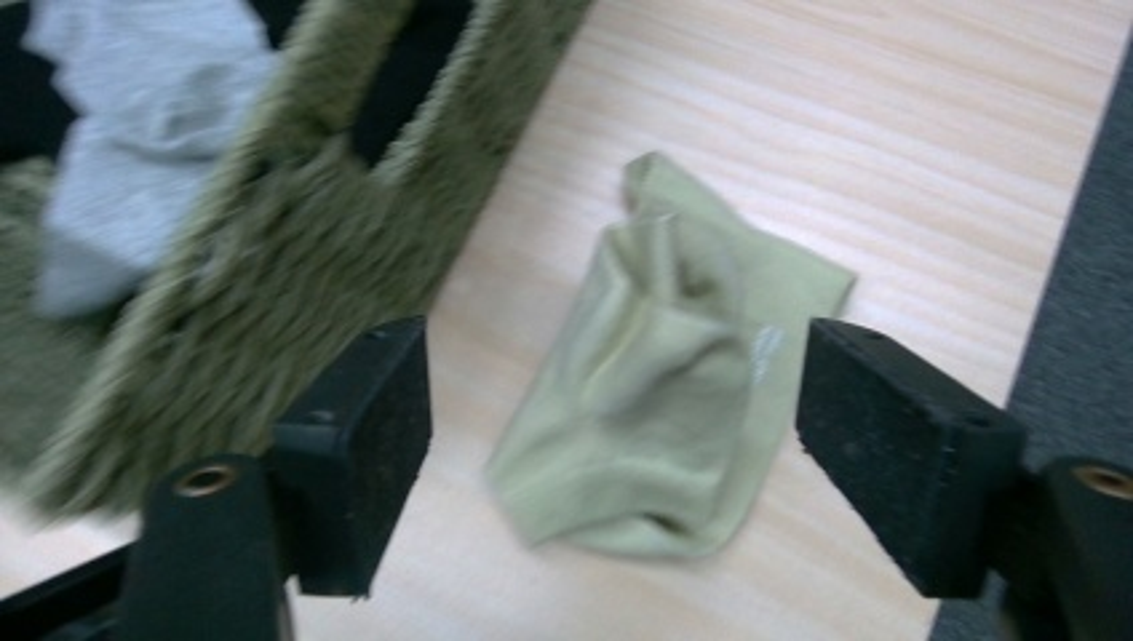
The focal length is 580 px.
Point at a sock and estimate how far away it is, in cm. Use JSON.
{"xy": [631, 460], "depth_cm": 17.8}
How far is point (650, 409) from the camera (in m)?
0.170
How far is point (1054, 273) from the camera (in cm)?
81.7
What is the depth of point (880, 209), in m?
0.215
